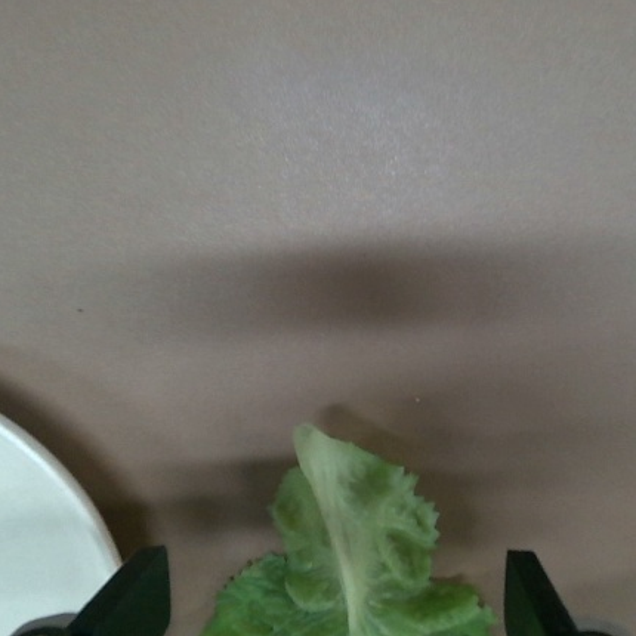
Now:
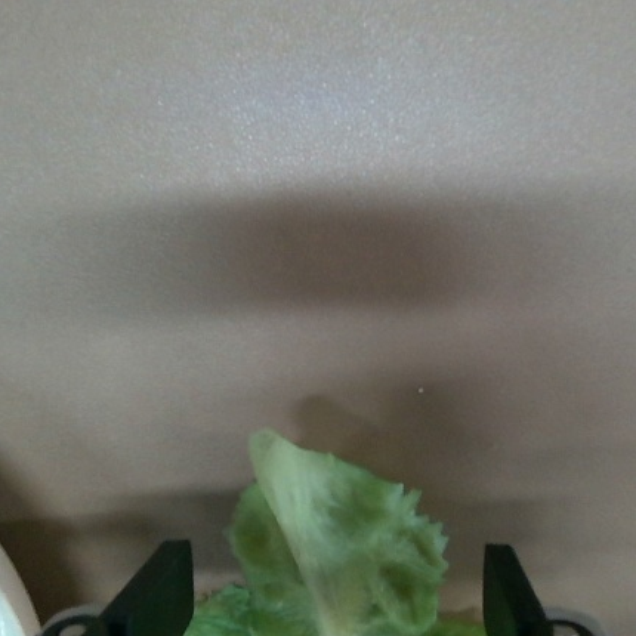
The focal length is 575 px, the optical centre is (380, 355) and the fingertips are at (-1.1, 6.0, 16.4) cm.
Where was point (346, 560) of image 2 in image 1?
[361, 525]
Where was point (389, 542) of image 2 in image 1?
[394, 513]
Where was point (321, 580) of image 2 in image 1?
[343, 541]
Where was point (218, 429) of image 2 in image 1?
[264, 428]
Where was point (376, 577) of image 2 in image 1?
[384, 541]
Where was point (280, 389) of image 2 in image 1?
[311, 399]
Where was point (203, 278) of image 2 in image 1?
[256, 315]
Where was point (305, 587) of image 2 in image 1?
[330, 548]
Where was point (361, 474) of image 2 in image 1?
[373, 458]
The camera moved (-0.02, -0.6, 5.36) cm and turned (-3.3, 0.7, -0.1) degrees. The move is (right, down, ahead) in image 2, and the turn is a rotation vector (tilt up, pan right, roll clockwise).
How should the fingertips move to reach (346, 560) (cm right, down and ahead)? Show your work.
Match in image 1: (361, 525)
Lens distortion: small
Corrected for the turn = (361, 525) rotated by (3.3, -0.7, 0.1) degrees = (354, 490)
Shift in y = 490 - 560 = -70 px
Pixels from centre = 490 - 355 = 135 px
Depth = (focal length · move down - pixels from centre · move ahead) / shift = (575 · (-0.6) - 135 · 5.36) / (-70) = (-345 - 723.6) / (-70) = -1068.6 / (-70) = 15.3 cm
Right of the camera = (x - centre x) · depth / focal length = (346 - 380) · 15.3 / 575 = -0.9 cm
Down from the camera = (y - centre y) · depth / focal length = (560 - 355) · 15.3 / 575 = 5.5 cm
From the fingertips = (right, down, depth) - fingertips = (-0.9, 5.5, 15.3) - (-1.1, 6.0, 16.4) = (0.2, -0.5, -1.1) cm
Between the fingers? yes
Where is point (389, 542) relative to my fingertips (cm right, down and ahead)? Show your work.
Match in image 1: (394, 513)
Lens distortion: small
Corrected for the turn = (394, 513) rotated by (3.3, -0.7, 0.1) degrees = (387, 478)
Shift in y = 478 - 542 = -64 px
Pixels from centre = 478 - 355 = 123 px
Depth = (focal length · move down - pixels from centre · move ahead) / shift = (575 · (-0.6) - 123 · 5.36) / (-64) = (-345 - 659.28) / (-64) = -1004.28 / (-64) = 15.7 cm
Right of the camera = (x - centre x) · depth / focal length = (389 - 380) · 15.7 / 575 = 0.2 cm
Down from the camera = (y - centre y) · depth / focal length = (542 - 355) · 15.7 / 575 = 5.1 cm
From the fingertips = (right, down, depth) - fingertips = (0.2, 5.1, 15.7) - (-1.1, 6.0, 16.4) = (1.3, -0.9, -0.7) cm
Between the fingers? yes
